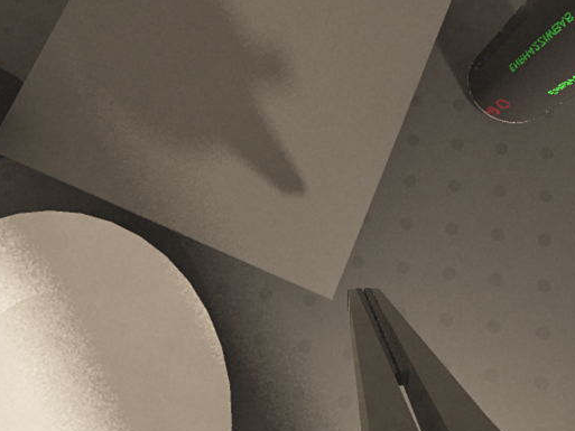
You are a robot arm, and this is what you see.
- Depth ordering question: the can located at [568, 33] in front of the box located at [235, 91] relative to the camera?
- Yes.
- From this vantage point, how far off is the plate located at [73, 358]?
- In camera coordinates, the plate located at [73, 358] has a depth of 17 cm.
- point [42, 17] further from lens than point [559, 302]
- Yes.
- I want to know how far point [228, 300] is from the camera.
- The camera sees point [228, 300] at a depth of 17 cm.
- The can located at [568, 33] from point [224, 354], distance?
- Measured point to point, the can located at [568, 33] and point [224, 354] are 23 cm apart.
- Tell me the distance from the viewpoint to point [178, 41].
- The z-distance from the camera to point [178, 41] is 17 cm.
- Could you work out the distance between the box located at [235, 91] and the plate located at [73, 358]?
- A straight line from the box located at [235, 91] to the plate located at [73, 358] would be 19 cm long.
